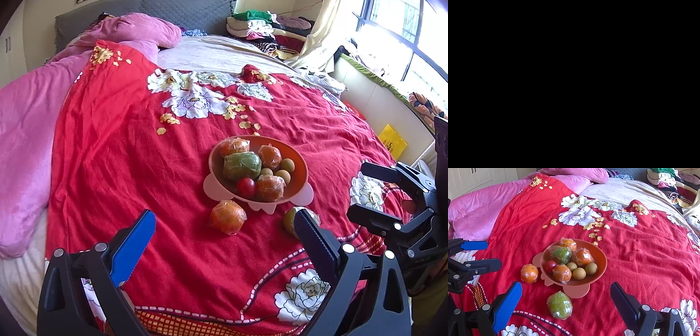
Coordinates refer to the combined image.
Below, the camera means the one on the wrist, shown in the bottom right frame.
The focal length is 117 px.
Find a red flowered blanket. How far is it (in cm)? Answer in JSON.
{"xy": [652, 263], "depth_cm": 22.3}
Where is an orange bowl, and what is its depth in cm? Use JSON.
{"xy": [600, 259], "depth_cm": 24.6}
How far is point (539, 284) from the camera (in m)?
0.235
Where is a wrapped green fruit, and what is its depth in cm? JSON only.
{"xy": [561, 254], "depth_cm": 24.7}
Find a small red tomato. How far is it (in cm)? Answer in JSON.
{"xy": [551, 266], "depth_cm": 24.6}
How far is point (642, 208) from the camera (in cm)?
39.8
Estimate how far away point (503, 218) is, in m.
0.392
